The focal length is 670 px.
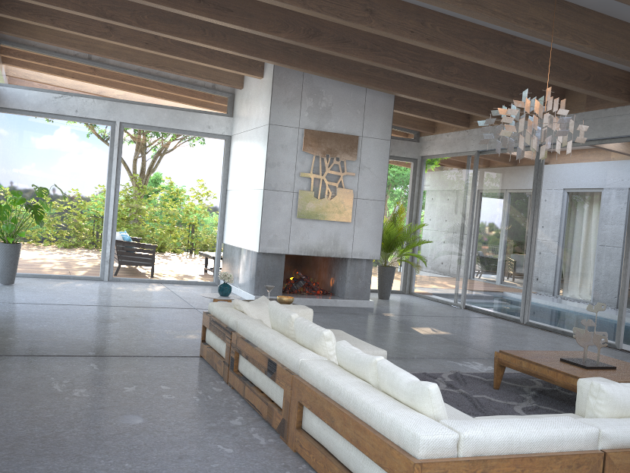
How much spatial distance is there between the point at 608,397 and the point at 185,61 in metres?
8.24

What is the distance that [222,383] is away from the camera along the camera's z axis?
5.24 meters

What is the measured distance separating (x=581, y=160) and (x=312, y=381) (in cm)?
718

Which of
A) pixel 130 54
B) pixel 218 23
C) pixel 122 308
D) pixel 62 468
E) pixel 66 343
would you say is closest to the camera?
pixel 62 468

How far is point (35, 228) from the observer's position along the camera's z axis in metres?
10.8

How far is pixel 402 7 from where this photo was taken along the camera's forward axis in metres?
7.38

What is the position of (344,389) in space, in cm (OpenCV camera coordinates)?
(15, 78, 341)

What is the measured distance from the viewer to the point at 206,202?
11854 millimetres

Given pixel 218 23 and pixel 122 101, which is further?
pixel 122 101

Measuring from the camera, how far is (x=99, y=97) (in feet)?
36.1

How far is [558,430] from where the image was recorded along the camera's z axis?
9.93ft

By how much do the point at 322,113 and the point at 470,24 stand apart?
309 centimetres

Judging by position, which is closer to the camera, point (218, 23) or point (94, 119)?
point (218, 23)

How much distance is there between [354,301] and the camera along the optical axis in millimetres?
10674

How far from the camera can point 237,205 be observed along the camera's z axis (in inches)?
442

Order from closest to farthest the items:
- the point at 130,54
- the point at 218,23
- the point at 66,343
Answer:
the point at 66,343 < the point at 218,23 < the point at 130,54

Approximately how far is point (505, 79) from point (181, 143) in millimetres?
5443

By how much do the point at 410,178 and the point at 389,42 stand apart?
16.4 ft

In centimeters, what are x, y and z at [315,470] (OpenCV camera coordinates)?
(0, 124, 358)

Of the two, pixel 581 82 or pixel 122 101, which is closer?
pixel 581 82

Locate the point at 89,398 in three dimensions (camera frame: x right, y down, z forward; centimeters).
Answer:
(-154, 110, 451)

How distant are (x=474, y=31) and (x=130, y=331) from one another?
5.07m

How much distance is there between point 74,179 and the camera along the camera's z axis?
10985 mm
